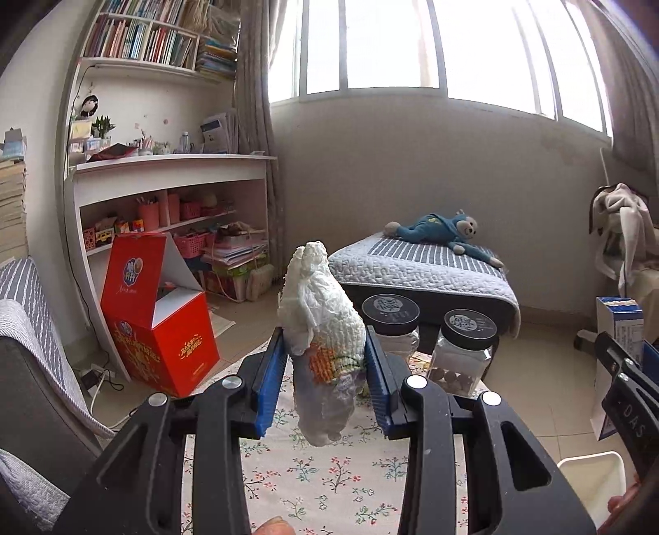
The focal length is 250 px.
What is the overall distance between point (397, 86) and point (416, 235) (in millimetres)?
770

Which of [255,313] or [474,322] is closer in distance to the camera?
[474,322]

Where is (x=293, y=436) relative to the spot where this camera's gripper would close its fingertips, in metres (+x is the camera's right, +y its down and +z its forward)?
(-0.047, 0.213, 0.194)

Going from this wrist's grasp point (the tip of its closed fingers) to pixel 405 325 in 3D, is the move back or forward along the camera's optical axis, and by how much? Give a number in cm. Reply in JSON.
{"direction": "forward", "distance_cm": 21.0}

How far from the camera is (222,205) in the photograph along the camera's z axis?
1303mm

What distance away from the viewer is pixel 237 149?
1.24 metres

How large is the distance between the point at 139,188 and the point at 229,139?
0.72 m

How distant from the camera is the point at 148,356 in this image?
1.934 feet

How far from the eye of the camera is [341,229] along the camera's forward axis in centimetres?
131.7

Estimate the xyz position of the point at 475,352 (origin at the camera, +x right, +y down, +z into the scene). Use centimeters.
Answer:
(21.8, 11.5, 30.7)

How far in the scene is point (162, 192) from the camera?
0.94m

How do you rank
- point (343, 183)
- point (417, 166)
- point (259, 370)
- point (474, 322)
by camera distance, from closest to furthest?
point (259, 370)
point (474, 322)
point (417, 166)
point (343, 183)

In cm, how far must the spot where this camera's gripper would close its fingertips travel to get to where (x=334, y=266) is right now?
62.8

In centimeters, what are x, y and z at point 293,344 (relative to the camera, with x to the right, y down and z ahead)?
(-1.3, 3.0, 10.2)

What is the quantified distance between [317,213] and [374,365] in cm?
130.2

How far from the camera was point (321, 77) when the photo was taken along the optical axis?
1.09 metres

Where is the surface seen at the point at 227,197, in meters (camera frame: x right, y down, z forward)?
(-0.564, -0.439, 1.361)

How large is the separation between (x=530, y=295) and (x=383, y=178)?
3.191ft

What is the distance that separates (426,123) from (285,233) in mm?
979

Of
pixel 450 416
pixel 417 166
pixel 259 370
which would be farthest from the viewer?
pixel 417 166

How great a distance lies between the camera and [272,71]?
117.6 cm

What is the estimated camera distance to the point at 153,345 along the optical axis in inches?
22.07

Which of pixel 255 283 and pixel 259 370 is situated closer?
pixel 259 370

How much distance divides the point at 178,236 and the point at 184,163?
0.53 metres

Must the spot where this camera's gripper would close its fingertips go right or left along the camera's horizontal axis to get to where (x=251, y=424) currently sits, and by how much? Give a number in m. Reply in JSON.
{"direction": "left", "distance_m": 0.022}

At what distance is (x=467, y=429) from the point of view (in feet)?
0.20
